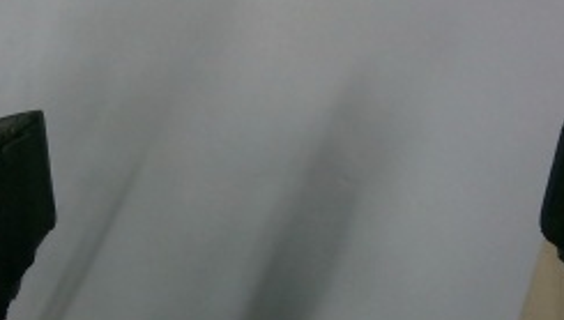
Q: Depth estimate for pixel (x=537, y=302), please. Answer in a sentence.
A: It's about 23.8 centimetres away.
Q: Range to pixel (x=33, y=235)? Tell me briefly.
A: Around 8.5 centimetres.
Q: depth from camera for pixel (x=551, y=107)
Answer in a sentence.
A: I'd say 19.7 centimetres.
Q: Kindly provide the distance between pixel (x=551, y=107) and pixel (x=468, y=235). Tell me briefly.
A: roughly 6.0 centimetres
Q: Determine the distance from pixel (x=159, y=40) to pixel (x=222, y=305). Tell me briefly.
A: Roughly 10.1 centimetres in a straight line.
Q: Estimate the camera's range to pixel (x=159, y=40). Answer in a sentence.
A: I'd estimate 18.9 centimetres.
Q: Pixel (x=500, y=295) to pixel (x=33, y=235), how far? Answer in a sentence.
A: That's roughly 16.1 centimetres.
